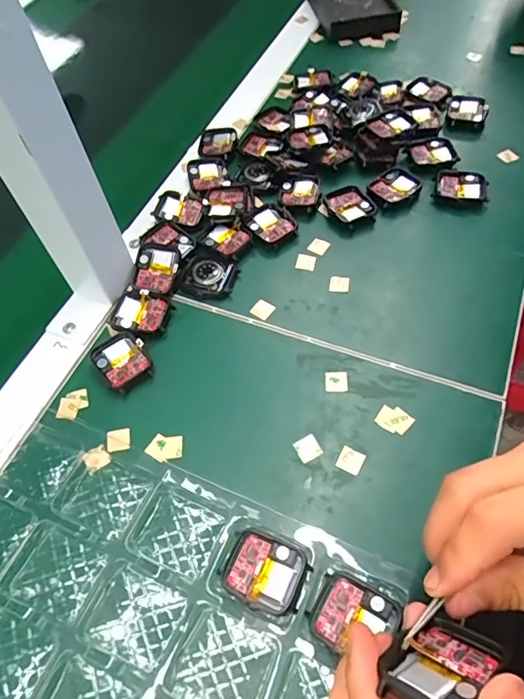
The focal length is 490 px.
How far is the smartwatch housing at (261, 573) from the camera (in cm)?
28.1
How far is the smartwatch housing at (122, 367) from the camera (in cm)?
36.6
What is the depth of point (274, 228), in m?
0.426
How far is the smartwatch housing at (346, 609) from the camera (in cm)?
26.4
